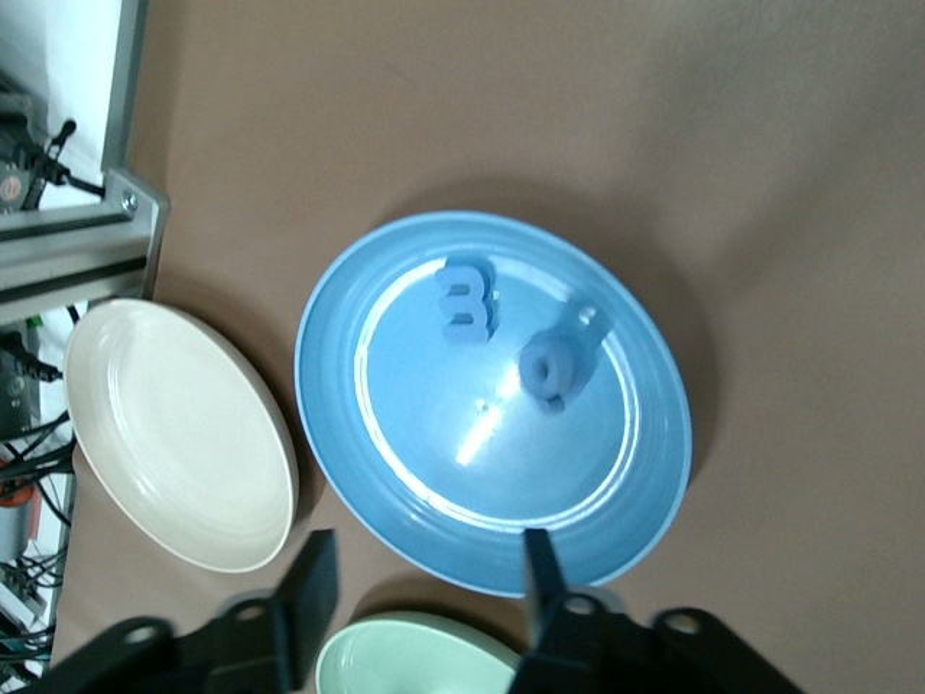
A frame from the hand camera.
How wide does the blue plate at (x=636, y=479) measure?
19.2 cm wide.
Say which is more distant from the camera: the blue plate at (x=636, y=479) or the empty cream plate at (x=175, y=435).
Probably the empty cream plate.
